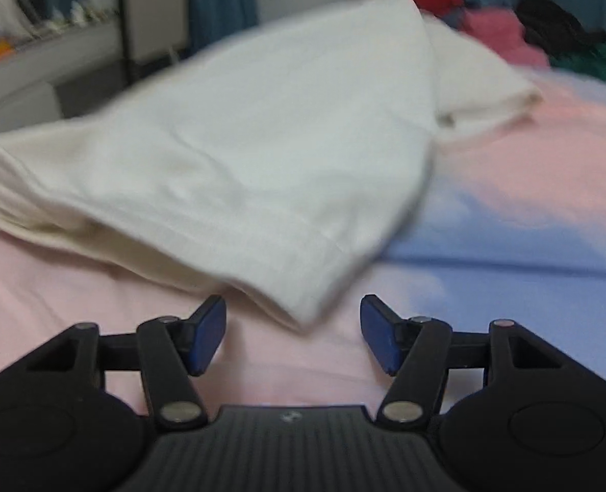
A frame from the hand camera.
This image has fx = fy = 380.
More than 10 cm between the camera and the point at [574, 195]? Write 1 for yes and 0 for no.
1
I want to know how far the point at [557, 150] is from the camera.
About 29.9 cm
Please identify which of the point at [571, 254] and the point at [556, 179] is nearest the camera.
The point at [571, 254]
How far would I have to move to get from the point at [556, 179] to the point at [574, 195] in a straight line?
About 2.3 cm
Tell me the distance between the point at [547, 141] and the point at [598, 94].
About 24.1 cm
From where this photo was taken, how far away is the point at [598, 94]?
About 40.0 cm
